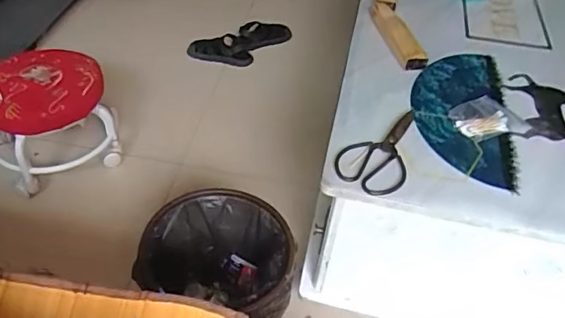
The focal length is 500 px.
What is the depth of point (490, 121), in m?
0.803
